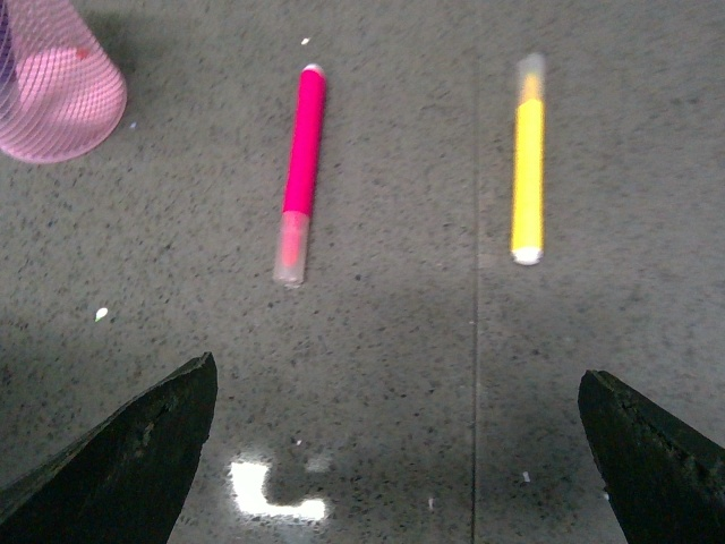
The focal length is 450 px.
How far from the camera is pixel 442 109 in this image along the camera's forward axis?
0.272 meters

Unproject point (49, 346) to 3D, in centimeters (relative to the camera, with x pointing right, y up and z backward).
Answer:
(-15.4, -3.4, -22.0)

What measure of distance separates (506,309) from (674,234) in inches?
4.32

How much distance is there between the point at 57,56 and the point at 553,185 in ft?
0.867

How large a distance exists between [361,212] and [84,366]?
0.160 m

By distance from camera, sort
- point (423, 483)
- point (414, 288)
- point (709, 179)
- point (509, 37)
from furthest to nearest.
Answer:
point (509, 37)
point (709, 179)
point (414, 288)
point (423, 483)

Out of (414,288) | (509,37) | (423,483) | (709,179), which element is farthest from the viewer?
(509,37)

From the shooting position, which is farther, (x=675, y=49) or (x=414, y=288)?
(x=675, y=49)

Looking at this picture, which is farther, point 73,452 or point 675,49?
point 675,49

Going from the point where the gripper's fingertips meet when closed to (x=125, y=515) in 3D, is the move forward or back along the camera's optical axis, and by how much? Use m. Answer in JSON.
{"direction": "back", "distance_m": 0.031}

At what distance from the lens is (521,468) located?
0.210m

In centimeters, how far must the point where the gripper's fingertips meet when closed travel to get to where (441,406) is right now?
12.8

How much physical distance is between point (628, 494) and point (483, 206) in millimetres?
187

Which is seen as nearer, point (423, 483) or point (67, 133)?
point (423, 483)

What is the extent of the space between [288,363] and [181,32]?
222 millimetres

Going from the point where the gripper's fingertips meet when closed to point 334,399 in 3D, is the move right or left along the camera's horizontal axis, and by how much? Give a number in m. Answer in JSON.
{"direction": "left", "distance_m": 0.021}

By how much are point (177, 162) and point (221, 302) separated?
0.088 metres

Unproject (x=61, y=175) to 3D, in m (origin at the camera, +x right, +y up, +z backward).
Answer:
(-0.168, 0.057, -0.250)

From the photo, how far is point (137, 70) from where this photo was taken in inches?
10.83

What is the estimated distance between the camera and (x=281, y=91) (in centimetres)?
27.3

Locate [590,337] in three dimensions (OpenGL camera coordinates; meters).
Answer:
(0.117, -0.031, -0.231)

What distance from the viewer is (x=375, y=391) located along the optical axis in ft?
0.718

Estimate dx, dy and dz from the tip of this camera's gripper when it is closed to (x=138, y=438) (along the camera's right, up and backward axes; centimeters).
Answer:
(-4.4, -0.4, 2.7)

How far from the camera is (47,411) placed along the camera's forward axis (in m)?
0.211

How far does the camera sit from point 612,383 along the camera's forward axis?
3.57 inches

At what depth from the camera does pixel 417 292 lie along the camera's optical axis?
235 mm

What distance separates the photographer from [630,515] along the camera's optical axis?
8.4 centimetres
